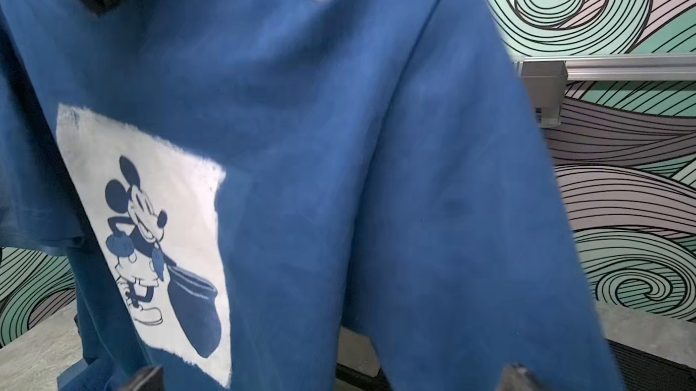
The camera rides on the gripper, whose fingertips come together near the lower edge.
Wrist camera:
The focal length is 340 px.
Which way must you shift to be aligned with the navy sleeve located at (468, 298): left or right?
right

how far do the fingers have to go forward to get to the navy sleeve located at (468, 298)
roughly 1.4 inches

